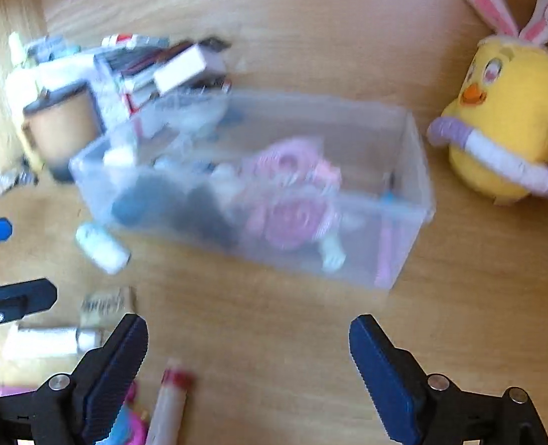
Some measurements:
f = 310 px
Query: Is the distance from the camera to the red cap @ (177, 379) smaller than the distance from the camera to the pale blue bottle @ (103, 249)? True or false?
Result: True.
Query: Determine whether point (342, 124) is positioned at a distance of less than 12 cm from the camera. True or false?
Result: False.
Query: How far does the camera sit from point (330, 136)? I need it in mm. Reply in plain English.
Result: Point (330, 136) has a depth from the camera of 299 mm.
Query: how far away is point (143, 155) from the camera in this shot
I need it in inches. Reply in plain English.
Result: Looking through the camera, point (143, 155) is about 11.4 in away.
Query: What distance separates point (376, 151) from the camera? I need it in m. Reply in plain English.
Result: Point (376, 151) lies at roughly 0.293 m from the camera.
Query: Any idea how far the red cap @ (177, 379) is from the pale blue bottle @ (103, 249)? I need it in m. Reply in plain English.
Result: Measured in 3D, the distance from the red cap @ (177, 379) to the pale blue bottle @ (103, 249) is 0.133 m.
